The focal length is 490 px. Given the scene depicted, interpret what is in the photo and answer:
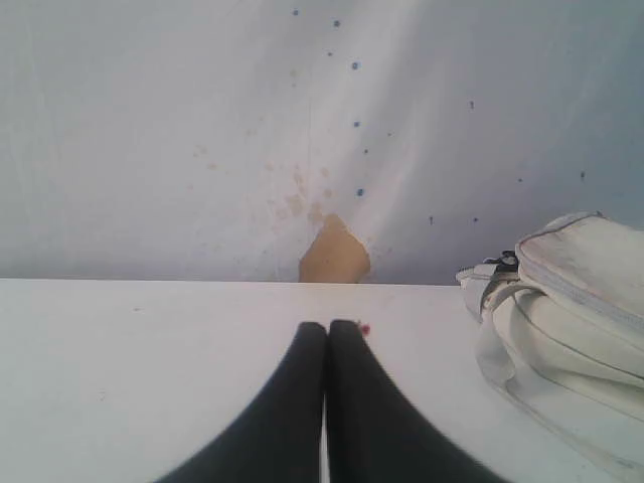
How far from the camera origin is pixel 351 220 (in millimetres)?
790

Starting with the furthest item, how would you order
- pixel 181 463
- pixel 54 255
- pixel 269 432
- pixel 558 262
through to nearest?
pixel 54 255 > pixel 558 262 > pixel 181 463 > pixel 269 432

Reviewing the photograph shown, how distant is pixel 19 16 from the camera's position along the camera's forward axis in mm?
643

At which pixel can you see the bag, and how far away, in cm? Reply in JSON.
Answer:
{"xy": [574, 312], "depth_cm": 49.8}

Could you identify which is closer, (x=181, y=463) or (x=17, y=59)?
(x=181, y=463)

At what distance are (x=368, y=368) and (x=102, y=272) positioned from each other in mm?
805

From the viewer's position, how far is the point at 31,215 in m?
0.76

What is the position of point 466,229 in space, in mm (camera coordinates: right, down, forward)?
(235, 17, 801)

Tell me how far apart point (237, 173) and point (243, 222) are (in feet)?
0.27

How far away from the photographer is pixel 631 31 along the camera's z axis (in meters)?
0.69

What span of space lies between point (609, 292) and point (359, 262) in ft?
1.26

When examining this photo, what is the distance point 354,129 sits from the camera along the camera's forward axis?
731 millimetres

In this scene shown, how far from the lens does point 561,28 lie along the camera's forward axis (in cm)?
68.5

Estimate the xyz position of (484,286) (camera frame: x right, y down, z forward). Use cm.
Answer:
(21.0, 8.6, 63.8)

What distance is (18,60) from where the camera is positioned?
66.6cm

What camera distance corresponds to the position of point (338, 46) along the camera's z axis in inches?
26.97

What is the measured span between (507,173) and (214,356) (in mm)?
509

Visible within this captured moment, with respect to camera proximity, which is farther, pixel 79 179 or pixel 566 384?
pixel 79 179
